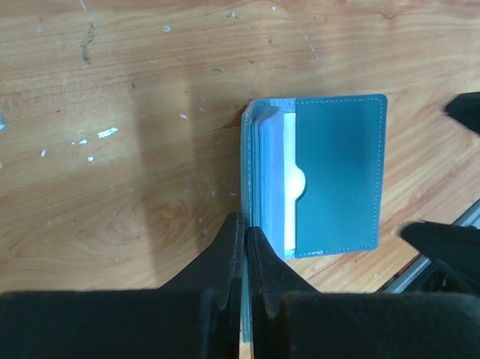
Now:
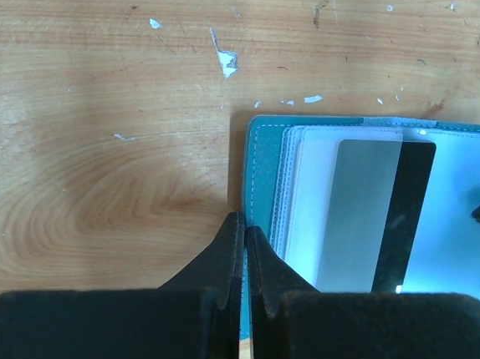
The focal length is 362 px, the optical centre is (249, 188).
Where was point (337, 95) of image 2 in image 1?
[134, 122]
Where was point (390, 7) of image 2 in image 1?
[167, 28]
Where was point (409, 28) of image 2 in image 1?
[194, 43]
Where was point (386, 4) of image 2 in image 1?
[162, 26]
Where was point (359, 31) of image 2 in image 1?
[139, 57]
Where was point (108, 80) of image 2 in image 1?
out of view
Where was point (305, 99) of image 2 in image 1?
[99, 135]
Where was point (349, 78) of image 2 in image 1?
[143, 103]
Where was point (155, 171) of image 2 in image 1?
out of view
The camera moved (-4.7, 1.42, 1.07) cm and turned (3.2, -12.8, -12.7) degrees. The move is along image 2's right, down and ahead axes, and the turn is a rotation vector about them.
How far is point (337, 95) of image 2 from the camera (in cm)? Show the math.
Match in image 1: (134, 122)
Lens distortion: small
Corrected for the turn = (134, 122) rotated by (-3.2, 12.8, 12.7) degrees = (233, 131)
Shift in x = 233 − 337 = -104 px
Pixels from centre = 233 − 249 = -16 px
Depth = (focal length × move right − pixels from centre × move ahead) / shift = (362 × (-4.7) − (-16) × 1.07) / (-104) = (-1701.4 − (-17.12)) / (-104) = -1684.28 / (-104) = 16.2 cm
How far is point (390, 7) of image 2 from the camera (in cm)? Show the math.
Match in image 1: (167, 28)
Lens distortion: small
Corrected for the turn = (167, 28) rotated by (-3.2, 12.8, 12.7) degrees = (283, 49)
Shift in x = 283 − 390 = -107 px
Pixels from centre = 283 − 249 = 34 px
Depth = (focal length × move right − pixels from centre × move ahead) / shift = (362 × (-4.7) − 34 × 1.07) / (-107) = (-1701.4 − 36.38) / (-107) = -1737.78 / (-107) = 16.2 cm
